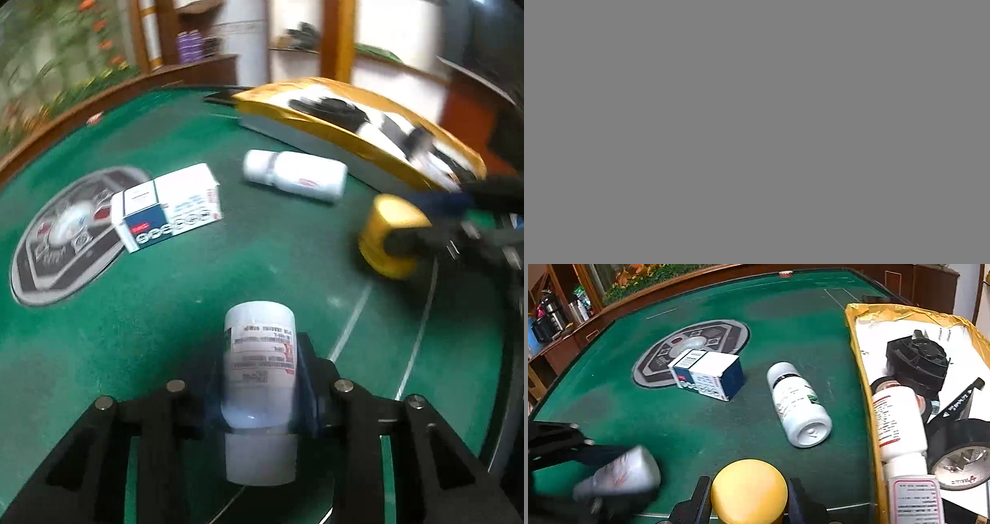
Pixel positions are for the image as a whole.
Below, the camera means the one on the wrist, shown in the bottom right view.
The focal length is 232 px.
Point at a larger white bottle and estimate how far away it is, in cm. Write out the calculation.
Pixel: (798, 408)
Endpoints: (777, 414), (816, 394)
Size in pixels = √((816 - 777)² + (414 - 394)²) = 44 px
Physical size ≈ 3.3 cm
Distance from the camera = focal length · physical size / size in pixels = 232 · 3.3 / 44 = 17.4 cm
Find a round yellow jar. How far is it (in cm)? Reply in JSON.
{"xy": [750, 498], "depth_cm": 11.0}
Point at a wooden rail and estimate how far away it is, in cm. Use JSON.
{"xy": [714, 268], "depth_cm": 106.3}
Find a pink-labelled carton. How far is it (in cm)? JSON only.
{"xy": [916, 513], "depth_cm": 8.9}
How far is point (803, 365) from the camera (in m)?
0.247
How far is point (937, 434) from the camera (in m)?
0.112
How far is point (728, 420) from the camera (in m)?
0.213
